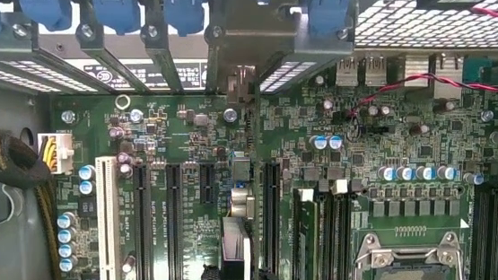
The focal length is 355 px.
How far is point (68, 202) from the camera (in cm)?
22.0
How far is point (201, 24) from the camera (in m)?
0.106
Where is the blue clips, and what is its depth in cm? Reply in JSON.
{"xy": [115, 0], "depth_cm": 9.6}
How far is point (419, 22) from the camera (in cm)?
14.8
